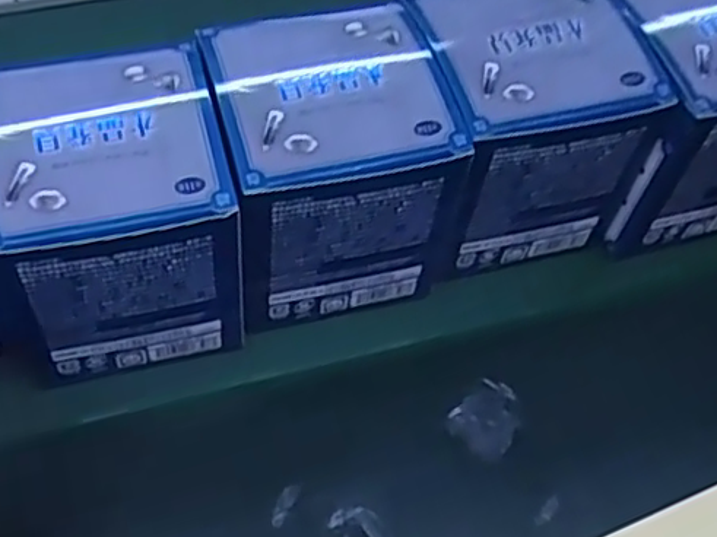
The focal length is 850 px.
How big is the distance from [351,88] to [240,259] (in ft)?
0.233

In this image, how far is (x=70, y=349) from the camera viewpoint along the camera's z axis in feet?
1.017

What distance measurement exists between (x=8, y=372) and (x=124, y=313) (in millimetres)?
75

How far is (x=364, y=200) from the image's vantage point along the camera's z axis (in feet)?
0.961

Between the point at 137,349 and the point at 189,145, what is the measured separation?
0.087 m

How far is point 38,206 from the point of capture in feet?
0.850

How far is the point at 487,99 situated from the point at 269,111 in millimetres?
77

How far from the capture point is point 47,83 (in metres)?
0.285

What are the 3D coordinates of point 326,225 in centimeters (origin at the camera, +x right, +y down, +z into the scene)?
(-1.1, -1.5, 29.8)

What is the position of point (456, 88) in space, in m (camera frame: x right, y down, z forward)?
(0.034, -0.064, 0.303)

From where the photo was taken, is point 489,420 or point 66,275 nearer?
point 66,275

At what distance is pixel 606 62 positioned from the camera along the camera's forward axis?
31.5 centimetres

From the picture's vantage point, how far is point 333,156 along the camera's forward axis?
283mm

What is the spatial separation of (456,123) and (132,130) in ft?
0.358

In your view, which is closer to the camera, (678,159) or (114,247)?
(114,247)

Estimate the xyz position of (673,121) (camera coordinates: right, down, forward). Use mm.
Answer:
(115, -54, 319)

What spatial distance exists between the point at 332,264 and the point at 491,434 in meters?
0.088

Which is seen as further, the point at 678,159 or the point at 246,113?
the point at 678,159

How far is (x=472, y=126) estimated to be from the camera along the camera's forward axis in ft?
0.972

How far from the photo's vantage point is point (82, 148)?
27.0 centimetres

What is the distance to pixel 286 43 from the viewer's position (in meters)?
0.308
